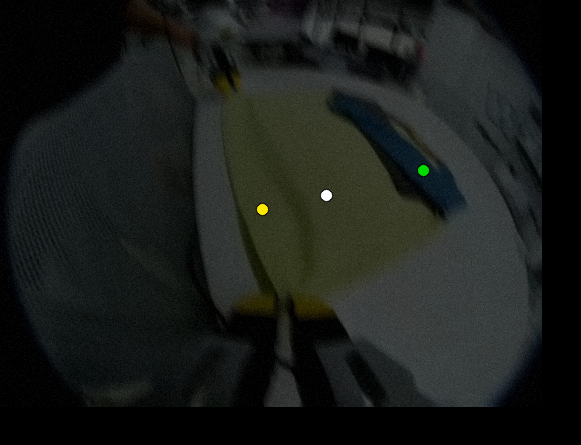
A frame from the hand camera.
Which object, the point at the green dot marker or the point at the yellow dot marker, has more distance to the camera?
That would be the point at the green dot marker.

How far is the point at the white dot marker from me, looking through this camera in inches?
Approximately 6.8 in.

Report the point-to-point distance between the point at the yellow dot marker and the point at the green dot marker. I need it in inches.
The distance is about 10.7 in.

